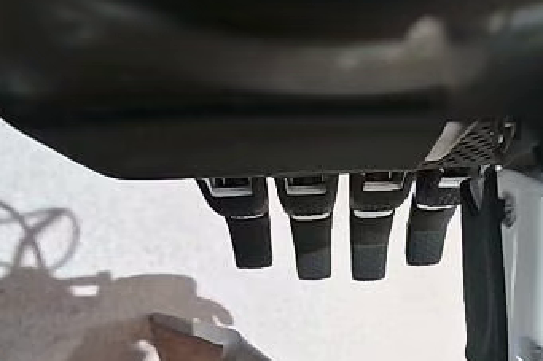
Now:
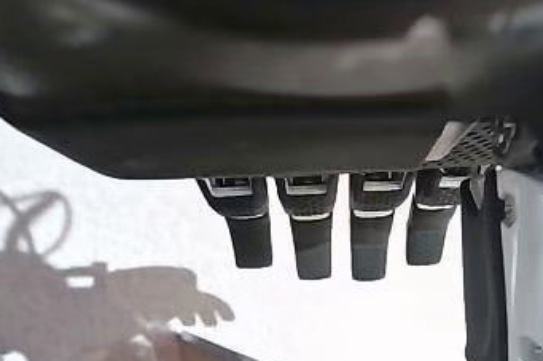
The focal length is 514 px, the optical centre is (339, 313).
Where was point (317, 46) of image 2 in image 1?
on the gripper
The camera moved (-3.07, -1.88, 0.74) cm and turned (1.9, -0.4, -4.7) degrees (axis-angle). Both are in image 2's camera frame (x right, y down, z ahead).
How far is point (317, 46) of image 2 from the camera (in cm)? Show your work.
Match in image 1: it moves with the camera, so can't triangulate
Depth ≈ 5.2 cm
